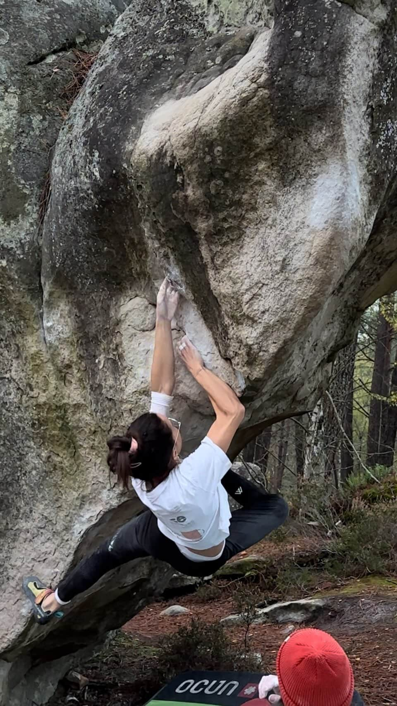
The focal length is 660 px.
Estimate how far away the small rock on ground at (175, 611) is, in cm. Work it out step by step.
Endpoints: (160, 614), (190, 610)
Actual span: about 35.6 cm
Apparent span = sqrt((190 - 160)^2 + (614 - 610)^2) = 30 px
Depth = focal length * actual span / apparent span = 660 * 35.6 / 30 = 783.2 cm
